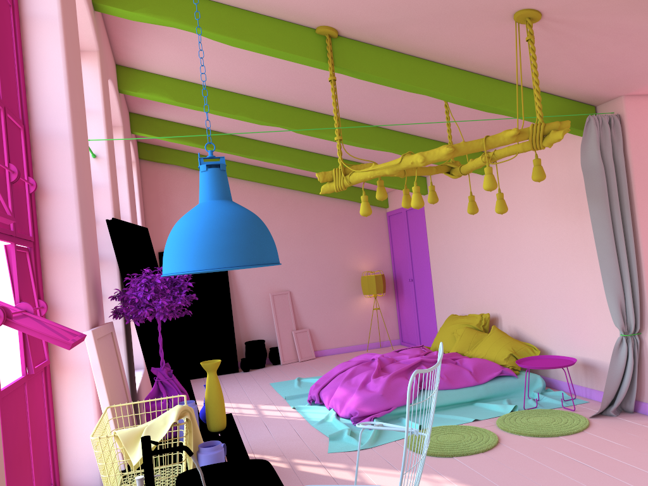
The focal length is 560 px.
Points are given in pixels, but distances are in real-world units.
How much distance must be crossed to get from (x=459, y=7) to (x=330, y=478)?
3.70 metres

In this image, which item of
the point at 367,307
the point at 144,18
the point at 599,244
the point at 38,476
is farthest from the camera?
the point at 367,307

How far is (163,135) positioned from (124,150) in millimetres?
1653

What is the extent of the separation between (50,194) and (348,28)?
2.89 meters

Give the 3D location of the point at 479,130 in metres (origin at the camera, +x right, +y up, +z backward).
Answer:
(1.83, 1.39, -6.58)

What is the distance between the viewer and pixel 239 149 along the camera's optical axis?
27.4ft

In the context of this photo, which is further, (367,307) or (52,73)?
(367,307)

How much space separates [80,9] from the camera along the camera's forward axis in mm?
4088

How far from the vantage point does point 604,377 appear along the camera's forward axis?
223 inches

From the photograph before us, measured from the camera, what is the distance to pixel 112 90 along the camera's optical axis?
584 centimetres

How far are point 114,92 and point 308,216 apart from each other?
508 centimetres

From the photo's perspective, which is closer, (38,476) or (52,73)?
(38,476)

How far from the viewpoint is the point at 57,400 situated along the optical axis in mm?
2716

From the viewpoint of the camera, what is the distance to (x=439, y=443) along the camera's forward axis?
4881 millimetres

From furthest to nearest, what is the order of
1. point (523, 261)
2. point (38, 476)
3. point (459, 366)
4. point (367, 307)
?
point (367, 307) > point (523, 261) > point (459, 366) > point (38, 476)

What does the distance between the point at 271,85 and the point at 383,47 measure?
169 cm

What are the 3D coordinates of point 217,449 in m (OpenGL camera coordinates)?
(-0.43, -0.80, -2.24)

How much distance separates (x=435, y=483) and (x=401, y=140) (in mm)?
4265

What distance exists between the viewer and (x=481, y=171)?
7.32 m

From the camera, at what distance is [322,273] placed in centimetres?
1051

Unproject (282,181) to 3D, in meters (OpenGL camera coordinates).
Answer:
(-0.76, 1.24, -10.27)

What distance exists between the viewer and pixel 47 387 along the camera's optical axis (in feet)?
8.71

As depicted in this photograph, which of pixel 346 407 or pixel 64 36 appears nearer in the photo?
pixel 64 36
